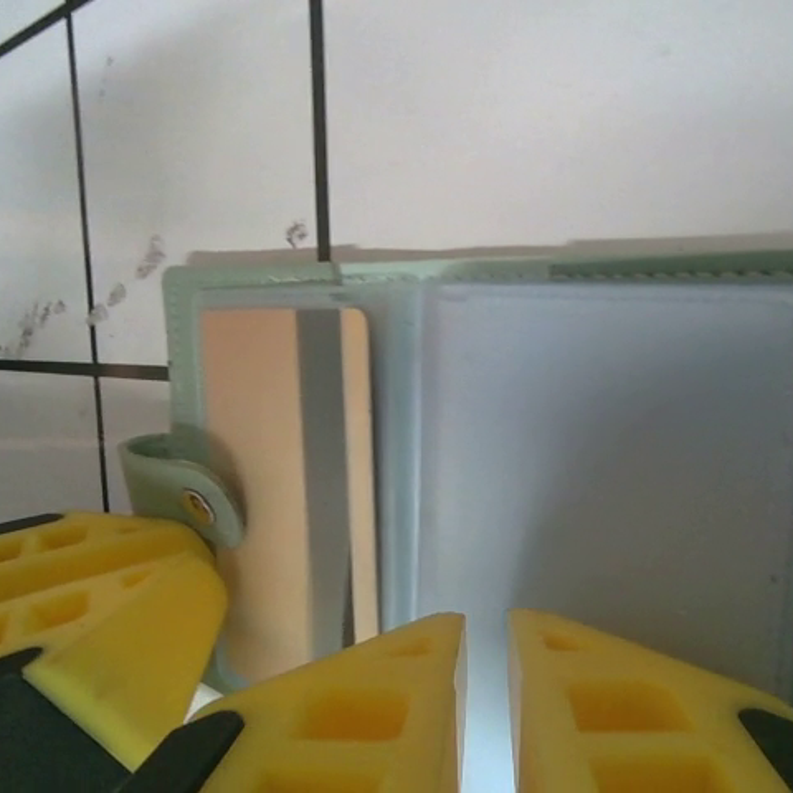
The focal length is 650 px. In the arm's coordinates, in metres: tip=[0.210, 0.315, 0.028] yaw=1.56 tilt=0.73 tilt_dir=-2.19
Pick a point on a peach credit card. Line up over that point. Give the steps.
Peach credit card: at (284, 370)
Where the gripper would land: (549, 607)
Gap right in the picture: about -0.053 m
Gap up in the picture: about 0.038 m
Picture right, in the arm's axes = (cos(yaw), sin(yaw)) = (cos(1.56), sin(1.56)) = (0.011, 1.000)
Picture up, in the arm's axes = (-sin(yaw), cos(yaw)) = (-1.000, 0.011)
Move = gap right * picture right + gap up * picture up = -0.053 * (0.011, 1.000) + 0.038 * (-1.000, 0.011) = (-0.039, -0.053) m
Target = tip + move = (0.210, 0.315) + (-0.039, -0.053) = (0.171, 0.262) m
Length of the move = sqrt((-0.039)^2 + (-0.053)^2) = 0.066 m
Lined up to begin with (within 0.02 m)? 0.066 >= 0.02, so no
